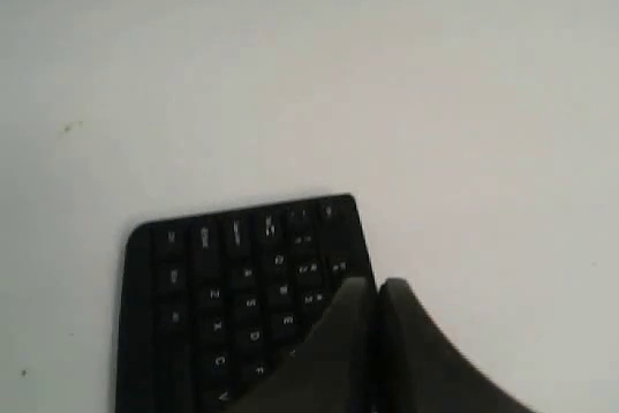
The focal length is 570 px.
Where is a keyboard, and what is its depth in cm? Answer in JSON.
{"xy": [226, 288], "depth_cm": 32.1}
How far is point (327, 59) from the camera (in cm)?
45.5
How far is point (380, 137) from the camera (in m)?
0.418
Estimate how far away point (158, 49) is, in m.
0.436
